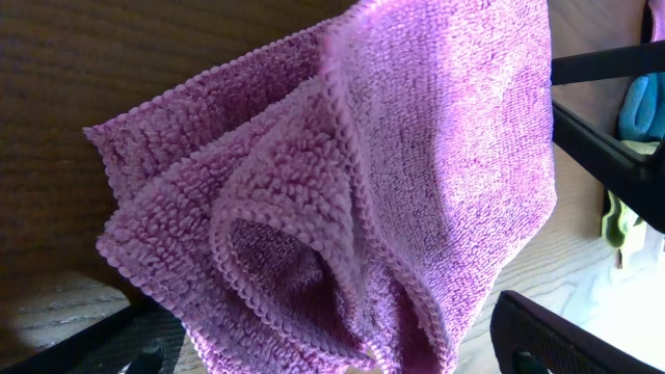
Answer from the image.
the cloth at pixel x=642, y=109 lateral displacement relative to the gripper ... Right by 32.8 centimetres.
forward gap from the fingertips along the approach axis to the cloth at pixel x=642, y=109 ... 28.7 centimetres.
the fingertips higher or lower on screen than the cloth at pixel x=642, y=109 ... Lower.
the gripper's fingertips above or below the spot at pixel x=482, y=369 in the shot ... Above.
